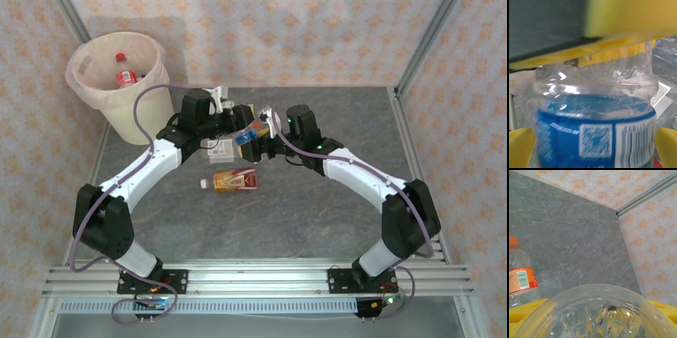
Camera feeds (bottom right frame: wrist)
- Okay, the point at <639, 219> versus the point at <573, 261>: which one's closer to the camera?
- The point at <573, 261>.
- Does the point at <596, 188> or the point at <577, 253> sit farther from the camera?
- The point at <596, 188>.
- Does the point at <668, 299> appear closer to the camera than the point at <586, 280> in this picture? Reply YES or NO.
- NO.
